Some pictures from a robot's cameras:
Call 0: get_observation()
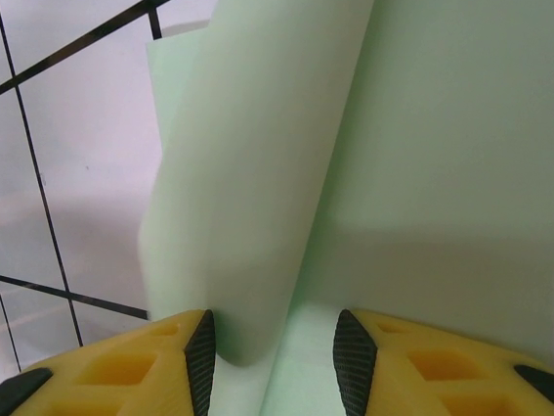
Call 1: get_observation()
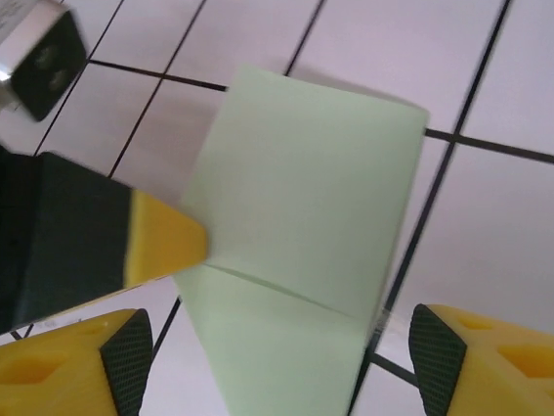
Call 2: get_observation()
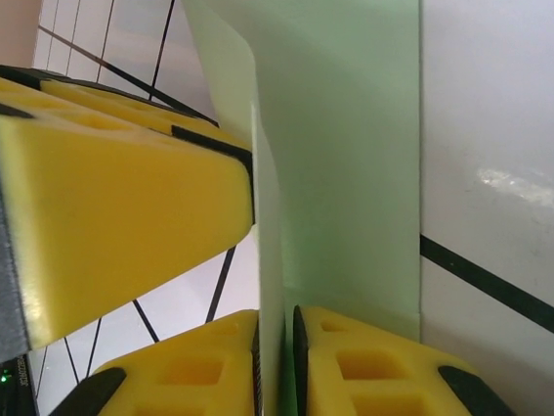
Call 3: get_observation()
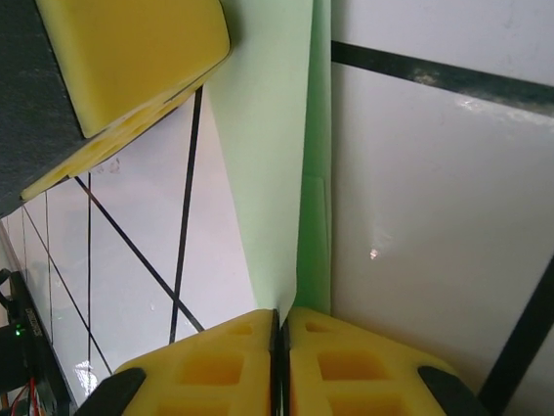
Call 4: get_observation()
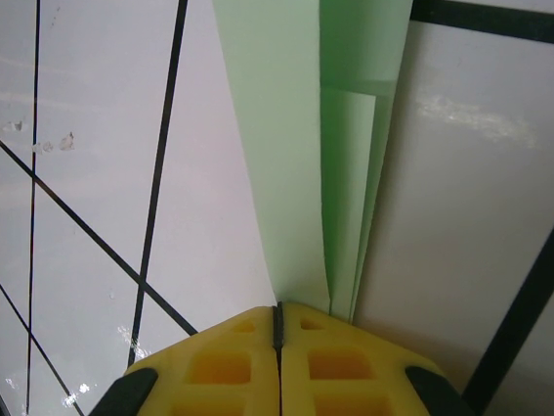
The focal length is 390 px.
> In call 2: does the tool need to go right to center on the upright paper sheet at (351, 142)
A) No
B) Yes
B
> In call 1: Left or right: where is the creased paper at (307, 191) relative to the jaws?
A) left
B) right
B
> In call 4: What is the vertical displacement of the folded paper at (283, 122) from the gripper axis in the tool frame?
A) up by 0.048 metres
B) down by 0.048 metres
A
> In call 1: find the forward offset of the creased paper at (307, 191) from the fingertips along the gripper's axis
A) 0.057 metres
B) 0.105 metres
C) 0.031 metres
B
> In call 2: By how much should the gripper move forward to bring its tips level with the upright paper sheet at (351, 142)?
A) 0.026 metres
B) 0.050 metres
A
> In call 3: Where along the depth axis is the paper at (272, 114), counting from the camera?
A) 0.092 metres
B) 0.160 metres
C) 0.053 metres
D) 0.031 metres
A
